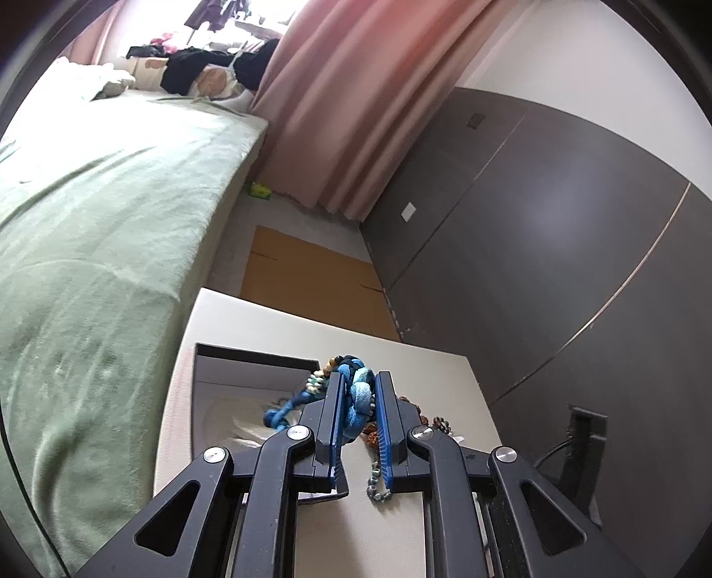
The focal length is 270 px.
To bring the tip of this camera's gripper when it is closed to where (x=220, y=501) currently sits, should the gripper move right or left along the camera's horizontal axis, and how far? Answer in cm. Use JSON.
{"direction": "left", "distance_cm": 3.5}

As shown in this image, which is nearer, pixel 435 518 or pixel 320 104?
pixel 435 518

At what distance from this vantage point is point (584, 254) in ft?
1.76

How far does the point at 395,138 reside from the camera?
1.29 m

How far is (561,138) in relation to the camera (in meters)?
0.60

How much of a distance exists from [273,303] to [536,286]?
2.780 feet

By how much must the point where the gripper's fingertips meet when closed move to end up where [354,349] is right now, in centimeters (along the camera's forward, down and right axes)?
(20.8, 1.5, -0.4)

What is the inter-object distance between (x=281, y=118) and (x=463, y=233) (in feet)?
3.56

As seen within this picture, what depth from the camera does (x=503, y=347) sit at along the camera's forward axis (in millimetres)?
722

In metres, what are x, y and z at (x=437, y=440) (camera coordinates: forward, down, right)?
(0.076, 0.041, 0.025)

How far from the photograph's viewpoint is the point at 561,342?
56.5 cm

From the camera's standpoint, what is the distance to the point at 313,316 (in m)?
0.98

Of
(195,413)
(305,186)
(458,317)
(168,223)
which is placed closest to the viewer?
(195,413)

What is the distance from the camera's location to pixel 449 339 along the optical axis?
3.011ft

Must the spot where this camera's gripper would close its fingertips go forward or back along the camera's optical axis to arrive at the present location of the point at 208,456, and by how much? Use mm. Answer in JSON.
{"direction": "back", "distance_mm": 67}

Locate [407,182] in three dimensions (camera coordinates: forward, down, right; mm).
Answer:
(1374, -690, 272)

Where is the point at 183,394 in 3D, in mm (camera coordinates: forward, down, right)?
(188, 72, -146)

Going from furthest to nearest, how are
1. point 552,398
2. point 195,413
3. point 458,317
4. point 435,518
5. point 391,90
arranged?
1. point 391,90
2. point 458,317
3. point 552,398
4. point 195,413
5. point 435,518

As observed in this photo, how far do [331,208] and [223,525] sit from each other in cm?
164.4

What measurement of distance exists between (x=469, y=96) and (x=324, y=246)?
1.16 meters

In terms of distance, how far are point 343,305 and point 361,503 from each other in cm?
94.1

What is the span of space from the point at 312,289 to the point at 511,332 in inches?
29.68

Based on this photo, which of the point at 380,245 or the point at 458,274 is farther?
the point at 380,245

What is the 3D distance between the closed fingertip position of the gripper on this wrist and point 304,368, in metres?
0.10

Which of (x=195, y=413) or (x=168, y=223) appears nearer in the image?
(x=195, y=413)

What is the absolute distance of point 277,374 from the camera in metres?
0.22

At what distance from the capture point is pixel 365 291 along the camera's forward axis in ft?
4.17
